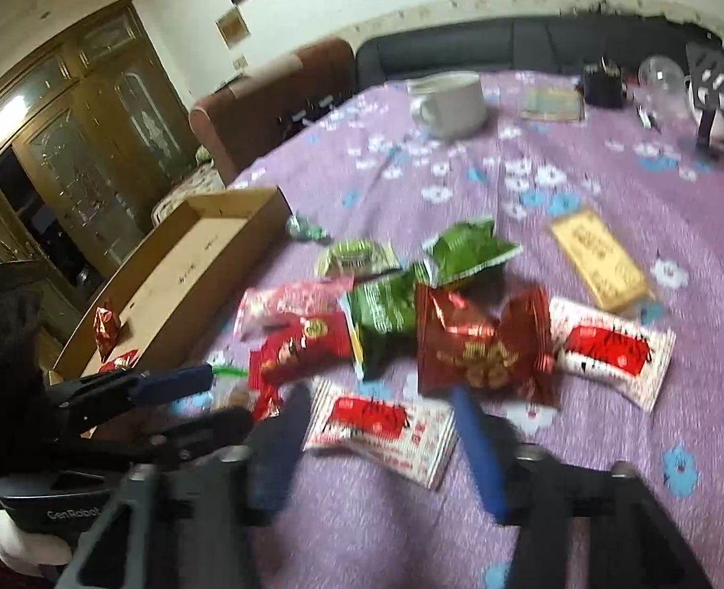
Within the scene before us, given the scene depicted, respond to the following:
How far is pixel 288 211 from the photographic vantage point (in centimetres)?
30.7

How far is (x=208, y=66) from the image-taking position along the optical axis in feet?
7.014

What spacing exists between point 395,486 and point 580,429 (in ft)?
0.278

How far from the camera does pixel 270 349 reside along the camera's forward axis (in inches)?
7.31

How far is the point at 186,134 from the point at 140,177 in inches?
25.31

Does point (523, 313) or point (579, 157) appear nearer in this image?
point (523, 313)

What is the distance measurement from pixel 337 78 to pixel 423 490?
186.6 cm

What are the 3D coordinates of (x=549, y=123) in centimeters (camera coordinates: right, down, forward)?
(20.9, -19.8, 29.3)

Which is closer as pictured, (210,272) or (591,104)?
(210,272)

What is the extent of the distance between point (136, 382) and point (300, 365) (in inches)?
4.14

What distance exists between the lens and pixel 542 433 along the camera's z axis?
0.383ft

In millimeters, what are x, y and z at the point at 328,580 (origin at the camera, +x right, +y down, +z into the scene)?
(-17, 123, 102)

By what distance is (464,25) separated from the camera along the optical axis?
1031mm

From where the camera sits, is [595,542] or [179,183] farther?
[179,183]

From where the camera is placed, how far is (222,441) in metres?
0.132

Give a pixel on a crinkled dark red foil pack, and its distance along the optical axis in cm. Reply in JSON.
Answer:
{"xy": [481, 348], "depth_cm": 12.1}

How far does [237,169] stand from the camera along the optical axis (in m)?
1.287

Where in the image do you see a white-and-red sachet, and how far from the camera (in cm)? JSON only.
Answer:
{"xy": [378, 432], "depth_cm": 13.9}

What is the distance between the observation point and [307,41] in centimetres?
161.6
